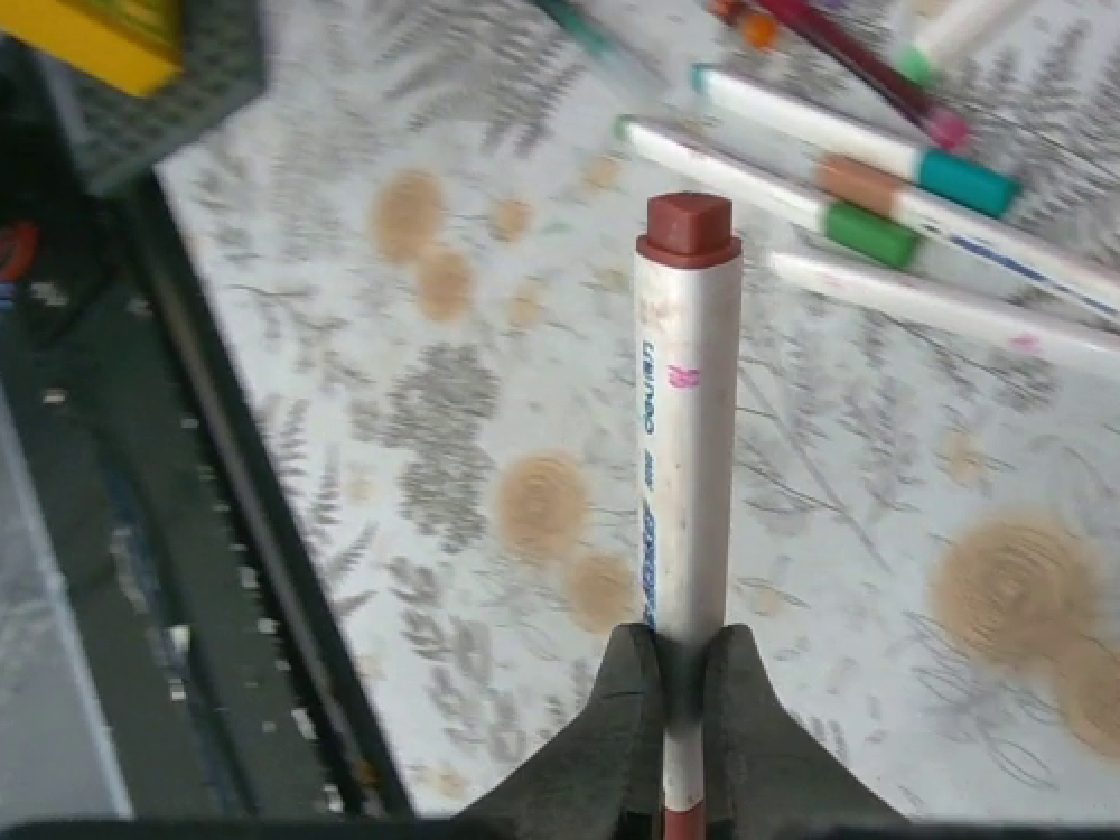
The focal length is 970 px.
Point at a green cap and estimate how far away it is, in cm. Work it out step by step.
Position in the image: (859, 231)
Opposite edges: (824, 215), (912, 254)
Apparent size = √((912 − 824)² + (254 − 215)²) = 96 px
True size ≈ 3.1 cm
Distance = focal length × true size ÷ apparent size = 970 × 3.1 ÷ 96 = 31.3 cm
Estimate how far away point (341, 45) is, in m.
0.436
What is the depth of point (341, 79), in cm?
43.4
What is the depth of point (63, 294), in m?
0.509
